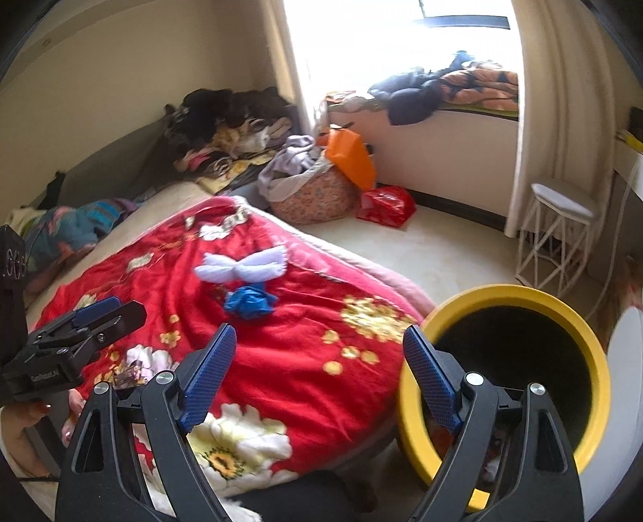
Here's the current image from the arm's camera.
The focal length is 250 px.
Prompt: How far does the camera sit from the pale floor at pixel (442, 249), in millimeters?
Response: 1140 millimeters

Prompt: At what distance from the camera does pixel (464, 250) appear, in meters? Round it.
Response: 1.10 meters

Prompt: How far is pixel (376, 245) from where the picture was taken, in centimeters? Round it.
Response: 128 centimeters

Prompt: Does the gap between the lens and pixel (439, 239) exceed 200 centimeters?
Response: No

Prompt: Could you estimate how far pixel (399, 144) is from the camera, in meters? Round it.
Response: 1.36 meters

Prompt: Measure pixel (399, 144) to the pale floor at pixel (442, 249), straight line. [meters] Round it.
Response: 0.72 meters

